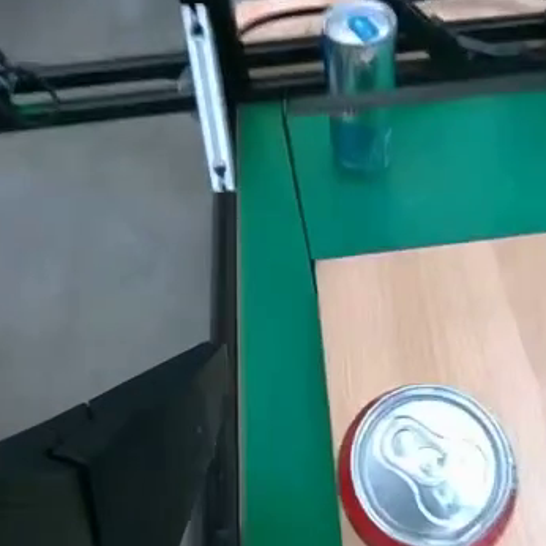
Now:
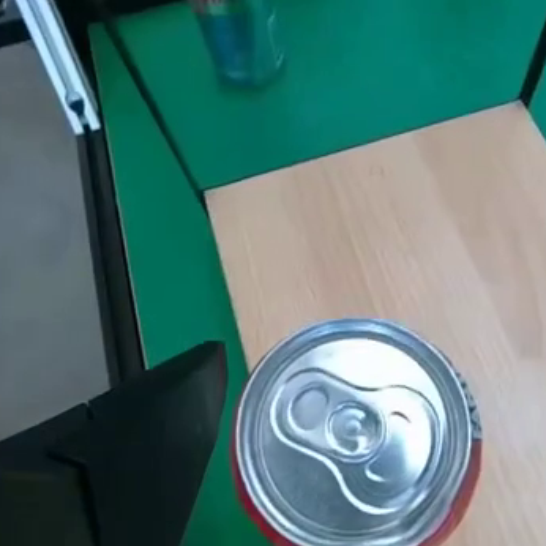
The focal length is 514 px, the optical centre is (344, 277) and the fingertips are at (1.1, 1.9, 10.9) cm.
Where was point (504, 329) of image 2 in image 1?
[544, 417]
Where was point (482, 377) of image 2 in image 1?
[521, 452]
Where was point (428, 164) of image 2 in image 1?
[502, 270]
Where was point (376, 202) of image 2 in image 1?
[454, 294]
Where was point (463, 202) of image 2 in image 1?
[526, 306]
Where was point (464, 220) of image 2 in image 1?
[524, 320]
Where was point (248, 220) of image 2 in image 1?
[348, 290]
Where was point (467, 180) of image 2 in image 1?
[533, 289]
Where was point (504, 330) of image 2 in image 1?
[544, 419]
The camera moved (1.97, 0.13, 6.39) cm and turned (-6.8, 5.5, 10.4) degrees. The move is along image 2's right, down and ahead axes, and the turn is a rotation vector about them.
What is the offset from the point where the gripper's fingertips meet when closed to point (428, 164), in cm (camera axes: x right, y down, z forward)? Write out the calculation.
Match in image 1: (502, 270)
Lens distortion: small
Without the rotation = (502, 270) rotated by (6.8, -5.5, -10.4) degrees = (442, 186)
Shift in y = 186 − 164 = 22 px
Pixels from centre = 186 − 277 = -91 px
Depth = (focal length × move down − pixels from centre × move ahead) / shift = (514 × 0.13 − (-91) × 6.39) / 22 = (66.82 − (-581.49)) / 22 = 648.31 / 22 = 29.5 cm
Right of the camera = (x − centre x) × depth / focal length = (428 − 344) × 29.5 / 514 = 4.8 cm
Down from the camera = (y − centre y) × depth / focal length = (164 − 277) × 29.5 / 514 = -6.5 cm
From the fingertips = (right, down, depth) − fingertips = (4.8, -6.5, 29.5) − (1.1, 1.9, 10.9) = (3.7, -8.4, 18.6) cm
Would closing now pinch that exact spot? no
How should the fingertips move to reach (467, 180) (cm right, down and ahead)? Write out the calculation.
Match in image 1: (533, 289)
Lens distortion: small
Without the rotation = (533, 289) rotated by (6.8, -5.5, -10.4) degrees = (474, 199)
Shift in y = 199 − 180 = 19 px
Pixels from centre = 199 − 277 = -78 px
Depth = (focal length × move down − pixels from centre × move ahead) / shift = (514 × 0.13 − (-78) × 6.39) / 19 = (66.82 − (-498.42)) / 19 = 565.24 / 19 = 29.7 cm
Right of the camera = (x − centre x) × depth / focal length = (467 − 344) × 29.7 / 514 = 7.1 cm
Down from the camera = (y − centre y) × depth / focal length = (180 − 277) × 29.7 / 514 = -5.6 cm
From the fingertips = (right, down, depth) − fingertips = (7.1, -5.6, 29.7) − (1.1, 1.9, 10.9) = (6.0, -7.5, 18.8) cm
Would closing now pinch that exact spot? no
